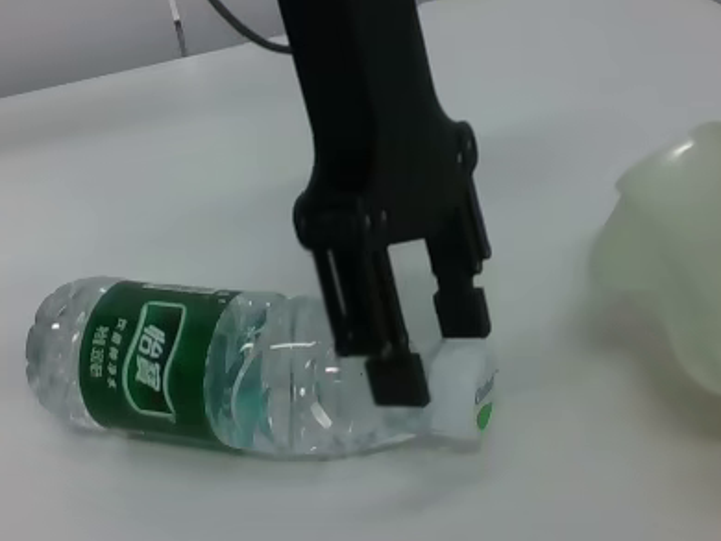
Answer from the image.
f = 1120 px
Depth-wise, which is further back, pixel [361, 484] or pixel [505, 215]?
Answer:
pixel [505, 215]
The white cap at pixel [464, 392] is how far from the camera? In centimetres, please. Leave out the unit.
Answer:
38.4
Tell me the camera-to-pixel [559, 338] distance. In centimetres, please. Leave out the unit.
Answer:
46.5
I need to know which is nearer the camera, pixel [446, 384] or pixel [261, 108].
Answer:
pixel [446, 384]
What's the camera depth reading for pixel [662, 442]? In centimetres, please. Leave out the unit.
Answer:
40.3
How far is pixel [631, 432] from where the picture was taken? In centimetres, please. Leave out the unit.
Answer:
41.0
